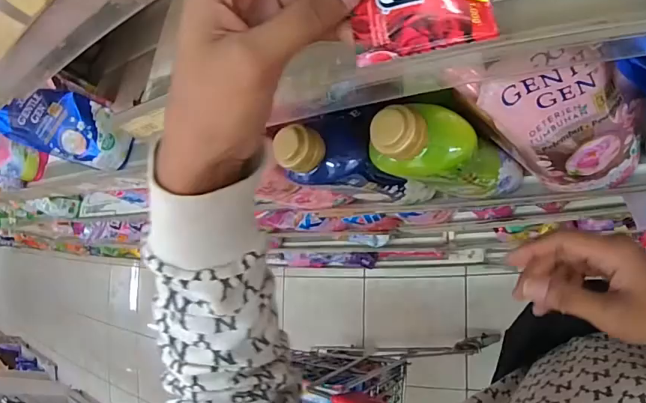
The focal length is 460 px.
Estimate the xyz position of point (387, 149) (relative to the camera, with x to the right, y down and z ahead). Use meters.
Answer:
(0.048, -0.039, 0.342)

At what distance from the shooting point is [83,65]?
69.7 centimetres

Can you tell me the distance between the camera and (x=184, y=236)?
24.5 centimetres

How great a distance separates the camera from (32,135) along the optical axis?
1.647ft

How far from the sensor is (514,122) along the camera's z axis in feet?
1.058

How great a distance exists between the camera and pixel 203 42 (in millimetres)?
187

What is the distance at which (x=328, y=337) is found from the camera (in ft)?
5.209

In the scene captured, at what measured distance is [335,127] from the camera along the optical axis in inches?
17.02

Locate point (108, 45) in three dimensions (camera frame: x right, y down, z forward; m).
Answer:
(-0.388, -0.251, 0.708)

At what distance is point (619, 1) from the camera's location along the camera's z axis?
175mm

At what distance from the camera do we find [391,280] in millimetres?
1564
